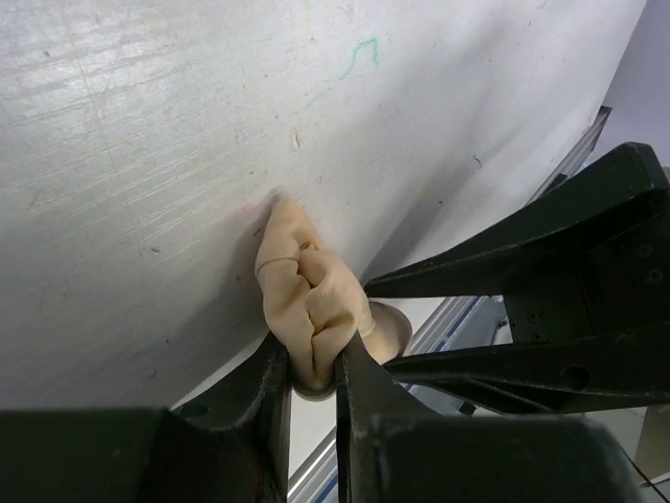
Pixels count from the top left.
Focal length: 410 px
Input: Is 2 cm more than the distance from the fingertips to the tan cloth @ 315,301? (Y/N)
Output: N.
